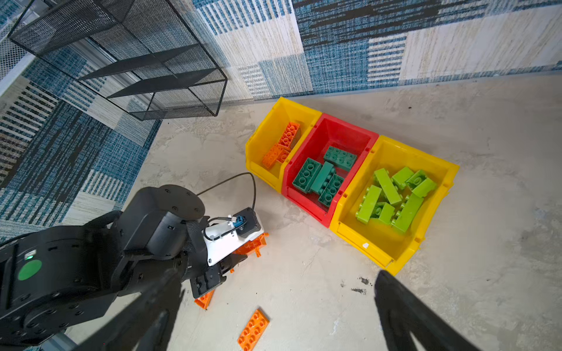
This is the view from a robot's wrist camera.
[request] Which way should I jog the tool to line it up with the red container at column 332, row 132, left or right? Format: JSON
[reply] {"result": "right"}
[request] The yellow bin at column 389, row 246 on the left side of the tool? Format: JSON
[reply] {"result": false}
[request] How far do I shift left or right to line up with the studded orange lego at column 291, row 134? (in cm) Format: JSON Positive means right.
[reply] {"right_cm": 3.9}
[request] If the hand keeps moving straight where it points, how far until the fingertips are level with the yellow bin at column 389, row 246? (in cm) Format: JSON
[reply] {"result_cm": 19.0}
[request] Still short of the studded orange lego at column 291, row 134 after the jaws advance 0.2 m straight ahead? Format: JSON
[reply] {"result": true}
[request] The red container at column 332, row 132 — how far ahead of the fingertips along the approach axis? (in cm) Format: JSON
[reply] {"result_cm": 36.1}
